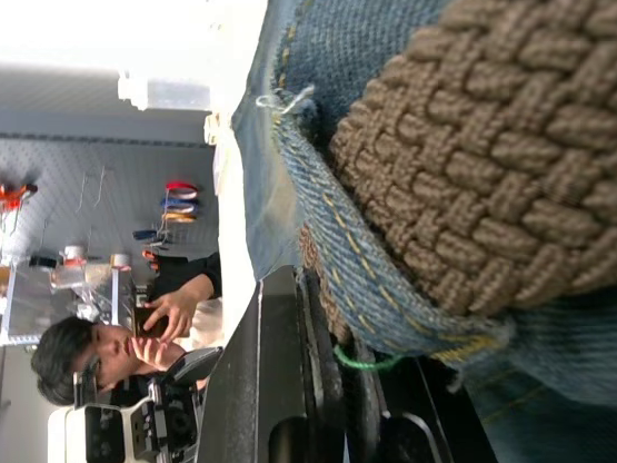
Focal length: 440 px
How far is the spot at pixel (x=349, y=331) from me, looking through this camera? 65 mm
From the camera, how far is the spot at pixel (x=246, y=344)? 67 mm
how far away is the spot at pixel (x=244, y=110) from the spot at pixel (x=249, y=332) 449 mm
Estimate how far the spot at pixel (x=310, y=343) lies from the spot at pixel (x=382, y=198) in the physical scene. 24 mm
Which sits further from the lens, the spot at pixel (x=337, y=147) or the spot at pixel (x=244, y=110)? the spot at pixel (x=244, y=110)
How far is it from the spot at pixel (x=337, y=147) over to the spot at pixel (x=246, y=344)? 33 mm
